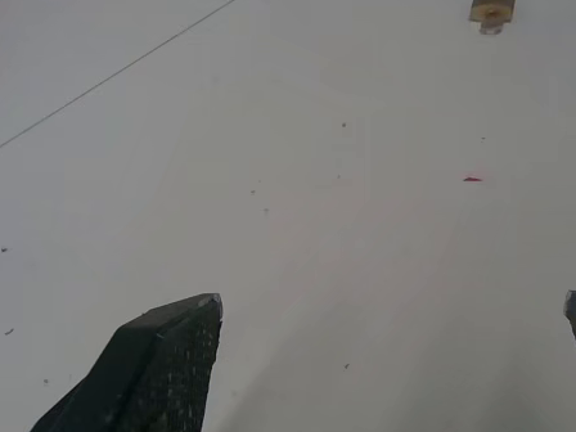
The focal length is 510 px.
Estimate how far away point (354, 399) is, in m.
0.15
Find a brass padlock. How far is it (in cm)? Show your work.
Position in the image: (494, 3)
Edges: (471, 3), (513, 10)
Size in the image = √((513 − 471)² + (10 − 3)²) = 43 px
True size ≈ 2.4 cm
Depth = focal length × true size ÷ size in the image = 510 × 2.4 ÷ 43 = 28.5 cm
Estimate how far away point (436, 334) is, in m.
0.16
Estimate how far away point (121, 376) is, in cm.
6.6
